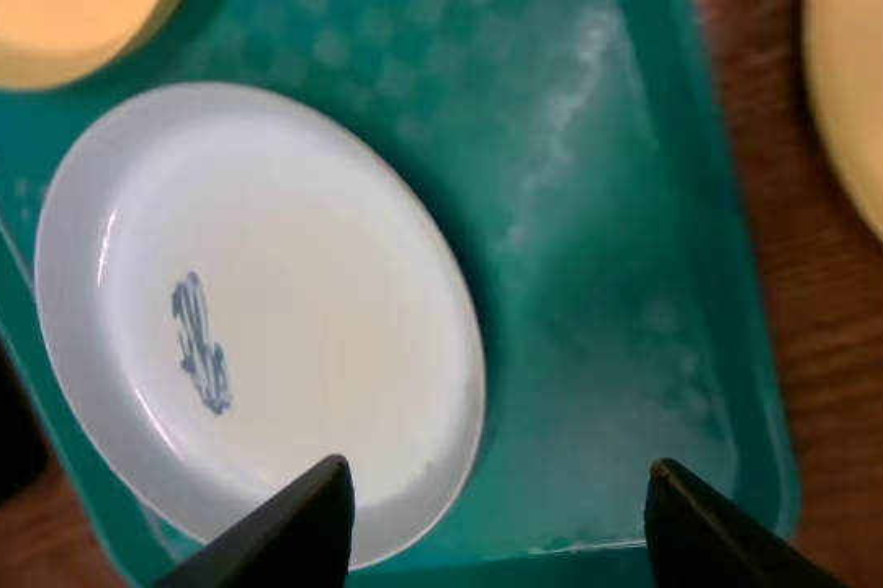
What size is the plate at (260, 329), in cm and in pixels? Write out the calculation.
Physical size ≈ 18.8 cm
Edges: (118, 106), (401, 549)
Size in the image = √((401 - 118)² + (549 - 106)²) = 526 px
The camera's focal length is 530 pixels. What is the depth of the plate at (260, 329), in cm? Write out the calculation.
Depth = focal length × physical size / size in the image = 530 × 18.8 / 526 = 18.9 cm
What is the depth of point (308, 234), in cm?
19.2
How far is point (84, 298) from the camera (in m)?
0.22
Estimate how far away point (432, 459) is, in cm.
20.1
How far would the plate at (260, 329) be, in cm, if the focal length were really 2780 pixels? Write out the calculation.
Depth = focal length × physical size / size in the image = 2780 × 18.8 / 526 = 99.4 cm
